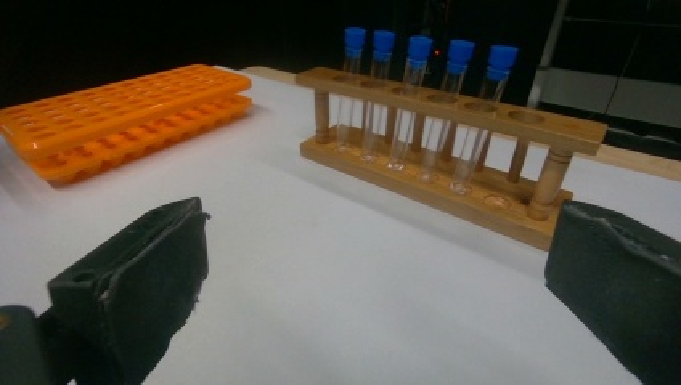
Q1. Distance from camera to the wooden rack near <448, 161>: does it exceed 20 centimeters? True or false?
A1. true

Q2. Give me the depth of point <277, 50>.
A2. 160.2 centimeters or so.

Q3. I want to know how far point <90, 182> is from the camera.
A3. Around 33.4 centimeters.

Q4. Next, the distance between point <458, 166> and the wooden rack near <448, 161>.
A4. About 3.5 centimeters.

Q5. Is point <537, 324> more remote from the camera than point <649, 106>? True or false?
A5. false

Q6. How far from point <649, 106> is point <248, 45>?
A6. Roughly 163.7 centimeters.

Q7. Compute the depth of point <527, 20> in camera coordinates.
A7. Roughly 166.2 centimeters.

Q8. What's the depth of point <458, 166> in this frame?
A8. Looks like 28.8 centimeters.

